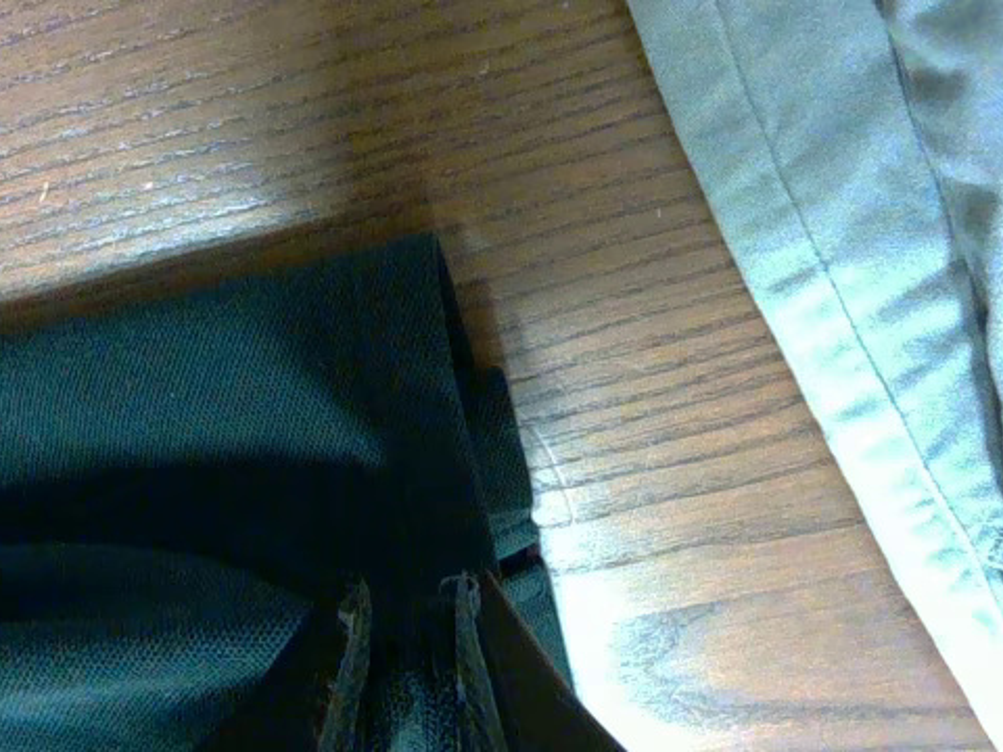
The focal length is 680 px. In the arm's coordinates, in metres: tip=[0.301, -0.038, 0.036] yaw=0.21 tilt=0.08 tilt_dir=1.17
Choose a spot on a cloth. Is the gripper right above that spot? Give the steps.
Cloth: at (853, 105)
Spot straight below the gripper: (405, 485)
Offset right in the image ≈ 0.074 m
Offset up in the image ≈ 0.068 m
Image right, in the arm's axes = (cos(yaw), sin(yaw)) = (cos(0.21), sin(0.21)) = (0.978, 0.208)
Image up, in the arm's axes = (-sin(yaw), cos(yaw)) = (-0.208, 0.978)
Move = offset right × image right + offset up × image up = 0.074 × (0.978, 0.208) + 0.068 × (-0.208, 0.978) = (0.058, 0.082) m
New position = tip + move = (0.301, -0.038) + (0.058, 0.082) = (0.359, 0.044) m
Length of the move = √(0.058² + 0.082²) = 0.100 m
Lined up (within 0.02 m)? 0.100 ≥ 0.02, so no
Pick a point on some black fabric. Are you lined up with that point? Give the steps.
Black fabric: at (70, 504)
Spot straight below the gripper: (405, 485)
Offset right in the image ≈ -0.068 m
Offset up in the image ≈ -0.008 m
Image right, in the arm's axes = (cos(yaw), sin(yaw)) = (cos(0.21), sin(0.21)) = (0.978, 0.208)
Image up, in the arm's axes = (-sin(yaw), cos(yaw)) = (-0.208, 0.978)
Move = offset right × image right + offset up × image up = -0.068 × (0.978, 0.208) + (-0.008) × (-0.208, 0.978) = (-0.065, -0.022) m
New position = tip + move = (0.301, -0.038) + (-0.065, -0.022) = (0.236, -0.060) m
Length of the move = √((-0.065)² + (-0.022)²) = 0.069 m
Lined up (within 0.02 m)? 0.069 ≥ 0.02, so no
